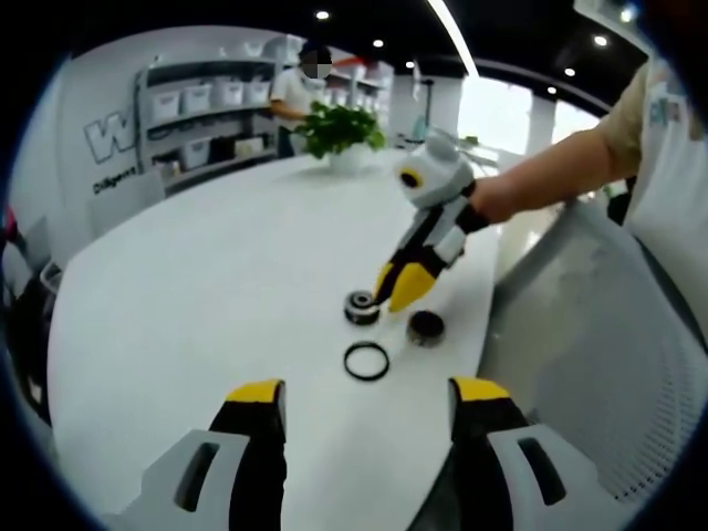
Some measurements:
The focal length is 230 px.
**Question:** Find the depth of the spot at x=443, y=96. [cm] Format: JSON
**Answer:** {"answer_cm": 404.0}

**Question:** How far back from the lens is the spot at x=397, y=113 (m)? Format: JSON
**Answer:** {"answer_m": 4.473}

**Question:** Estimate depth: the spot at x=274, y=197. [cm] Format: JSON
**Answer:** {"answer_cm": 63.0}

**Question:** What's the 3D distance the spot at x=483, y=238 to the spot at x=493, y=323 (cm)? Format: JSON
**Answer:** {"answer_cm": 21.4}

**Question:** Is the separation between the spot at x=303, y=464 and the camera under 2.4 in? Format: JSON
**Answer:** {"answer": false}

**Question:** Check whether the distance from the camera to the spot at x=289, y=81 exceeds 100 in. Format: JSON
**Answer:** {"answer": false}

